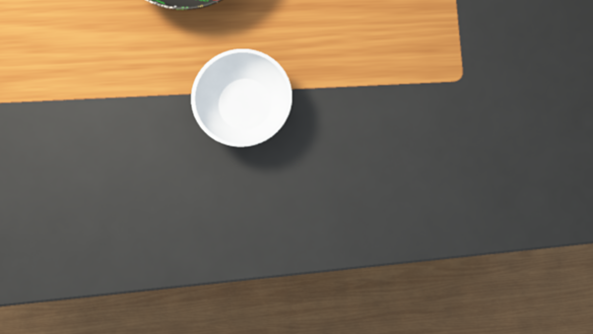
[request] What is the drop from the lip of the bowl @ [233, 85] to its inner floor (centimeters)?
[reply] 2.5
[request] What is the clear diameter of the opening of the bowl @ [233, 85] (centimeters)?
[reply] 8.3
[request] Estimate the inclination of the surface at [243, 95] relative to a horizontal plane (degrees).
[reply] 0
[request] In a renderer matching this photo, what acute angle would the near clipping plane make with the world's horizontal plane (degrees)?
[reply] 9
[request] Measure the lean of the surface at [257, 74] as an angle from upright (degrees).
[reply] 48
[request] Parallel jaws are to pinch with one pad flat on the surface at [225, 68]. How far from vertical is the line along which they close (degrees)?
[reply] 53
